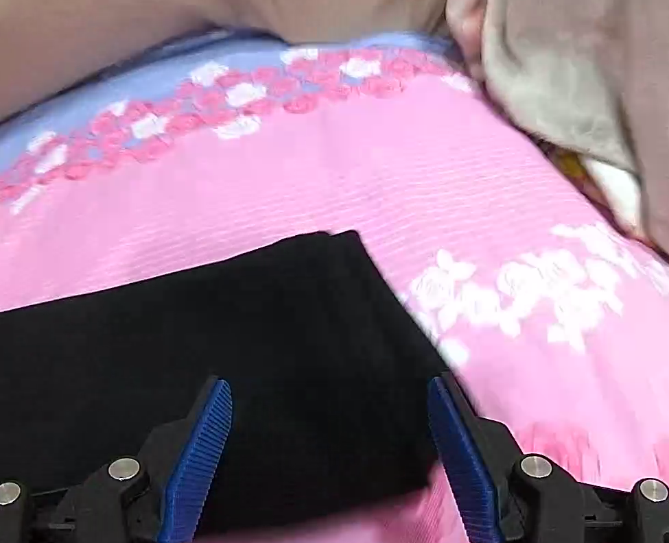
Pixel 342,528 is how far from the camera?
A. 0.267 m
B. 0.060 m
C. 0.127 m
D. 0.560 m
C. 0.127 m
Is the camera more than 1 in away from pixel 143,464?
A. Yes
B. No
A. Yes
